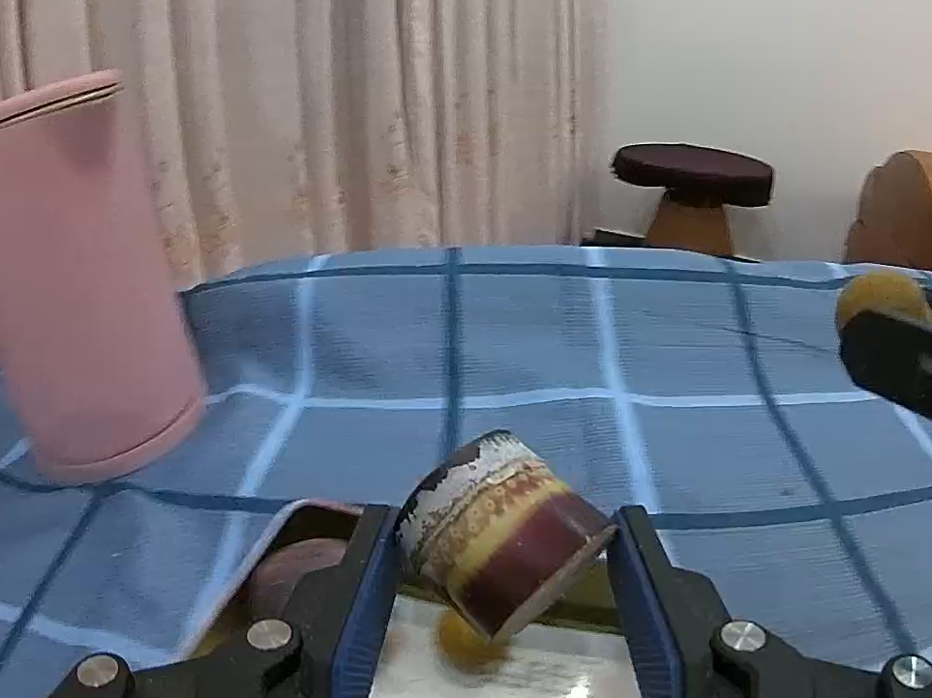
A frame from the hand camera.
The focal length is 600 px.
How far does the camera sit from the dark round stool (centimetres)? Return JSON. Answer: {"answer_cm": 192.8}
